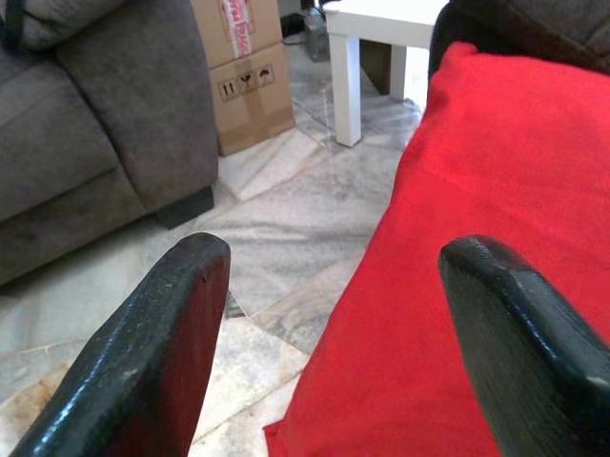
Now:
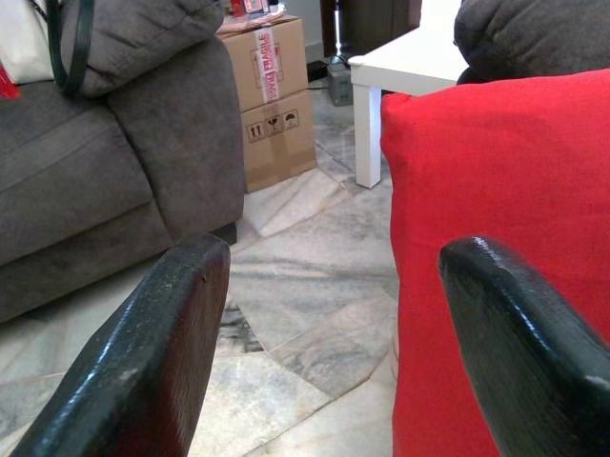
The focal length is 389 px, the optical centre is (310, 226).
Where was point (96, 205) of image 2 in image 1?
[56, 172]
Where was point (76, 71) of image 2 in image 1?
[14, 19]
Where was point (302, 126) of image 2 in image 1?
[278, 82]
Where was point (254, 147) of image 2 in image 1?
[227, 106]
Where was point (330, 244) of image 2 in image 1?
[310, 205]
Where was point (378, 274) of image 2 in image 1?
[360, 234]
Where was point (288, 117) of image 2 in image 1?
[262, 73]
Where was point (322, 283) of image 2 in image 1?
[303, 245]
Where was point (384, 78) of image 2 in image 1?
[360, 26]
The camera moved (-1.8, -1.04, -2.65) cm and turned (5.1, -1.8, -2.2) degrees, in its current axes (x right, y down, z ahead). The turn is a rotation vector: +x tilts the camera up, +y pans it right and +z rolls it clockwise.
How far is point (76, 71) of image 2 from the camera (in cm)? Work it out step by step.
In image 1: (14, 19)
Lens distortion: small
Corrected for the turn = (14, 19) rotated by (-5.1, 1.8, 2.2) degrees = (52, 55)
Shift in x = 52 − 76 = -24 px
Pixels from centre = 52 − 310 = -258 px
Depth = (focal length × move right − pixels from centre × move ahead) ÷ shift = (389 × (-1.8) − (-258) × (-2.65)) ÷ (-24) = (-700.2 − 683.7) ÷ (-24) = -1383.9 ÷ (-24) = 57.7 cm
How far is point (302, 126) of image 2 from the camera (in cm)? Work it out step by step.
In image 1: (278, 82)
Lens distortion: small
Corrected for the turn = (278, 82) rotated by (-5.1, 1.8, 2.2) degrees = (296, 120)
Shift in x = 296 − 302 = -6 px, too small to triangulate
Estimated depth ≈ 104.5 cm
